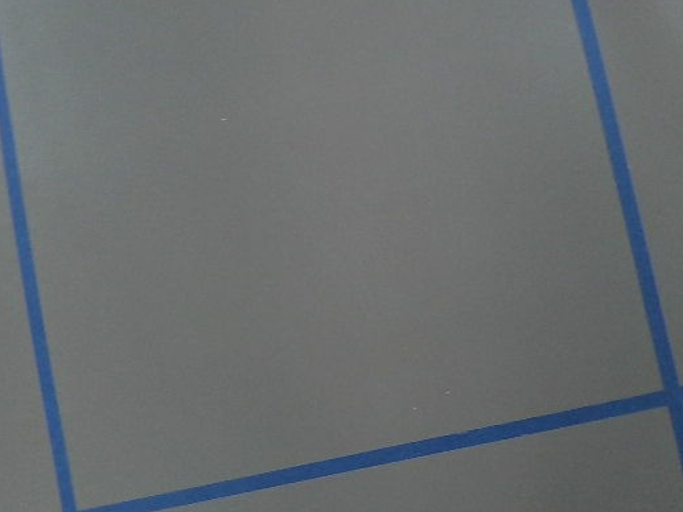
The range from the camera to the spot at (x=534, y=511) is 0.381m.
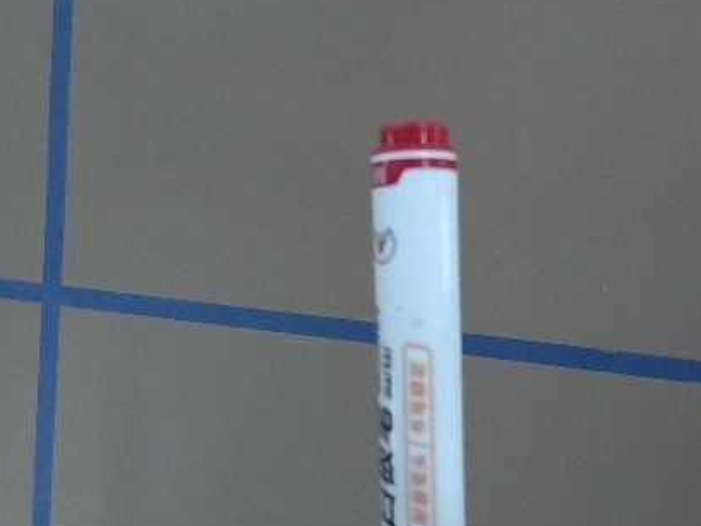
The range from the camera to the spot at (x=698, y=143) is 0.328m.
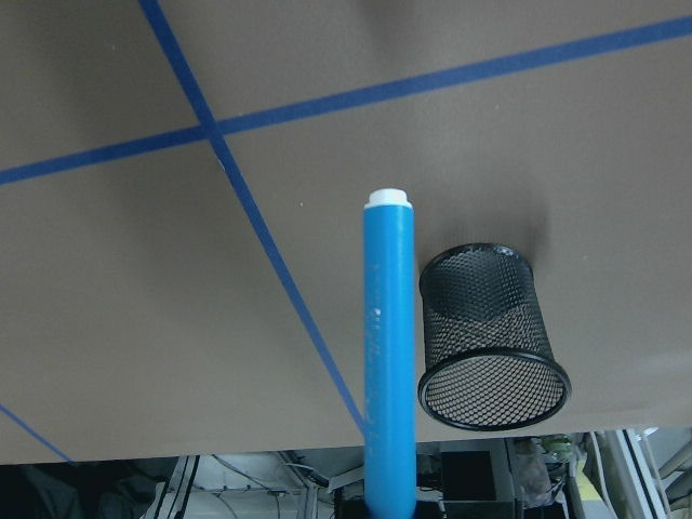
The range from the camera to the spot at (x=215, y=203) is 0.339m.
